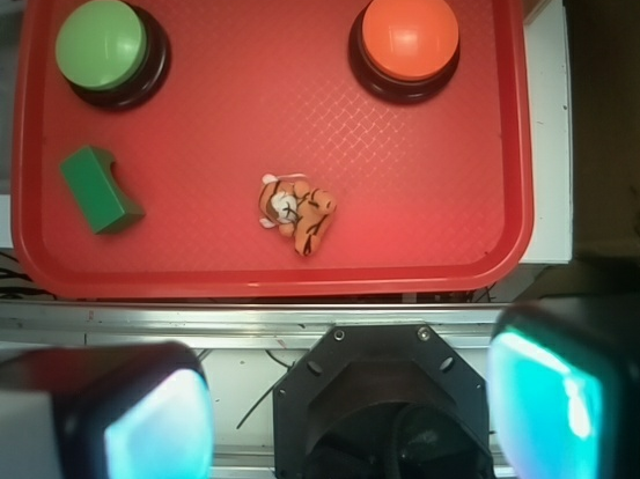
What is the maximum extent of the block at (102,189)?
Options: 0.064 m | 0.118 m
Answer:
0.064 m
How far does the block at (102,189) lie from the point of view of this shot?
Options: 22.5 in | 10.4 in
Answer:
10.4 in
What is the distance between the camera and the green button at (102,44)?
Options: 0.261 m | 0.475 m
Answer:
0.261 m
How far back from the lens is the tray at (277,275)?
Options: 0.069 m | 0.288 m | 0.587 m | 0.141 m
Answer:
0.288 m
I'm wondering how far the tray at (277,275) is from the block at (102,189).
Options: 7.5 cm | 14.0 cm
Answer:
14.0 cm
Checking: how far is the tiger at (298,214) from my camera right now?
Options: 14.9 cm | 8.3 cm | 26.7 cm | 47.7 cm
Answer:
26.7 cm
